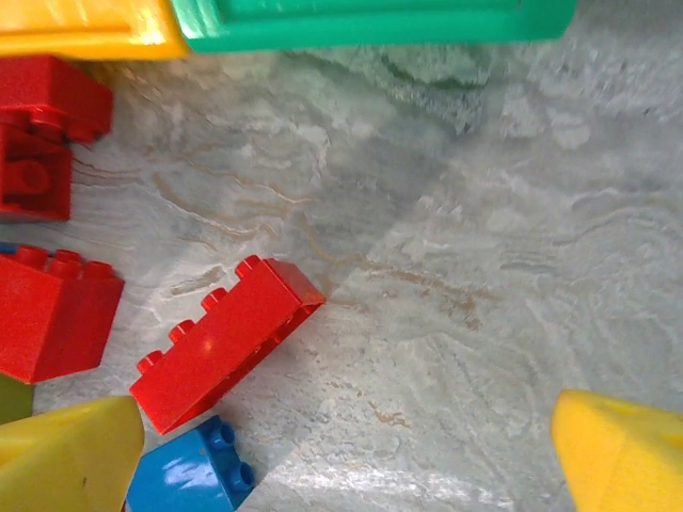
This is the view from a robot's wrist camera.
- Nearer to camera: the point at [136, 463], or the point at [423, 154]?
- The point at [136, 463].
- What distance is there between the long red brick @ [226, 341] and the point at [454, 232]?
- 86 mm.
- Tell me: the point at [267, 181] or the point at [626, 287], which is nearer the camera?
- The point at [626, 287].
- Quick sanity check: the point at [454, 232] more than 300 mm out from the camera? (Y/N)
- N.
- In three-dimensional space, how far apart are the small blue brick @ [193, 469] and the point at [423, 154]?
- 139 mm.
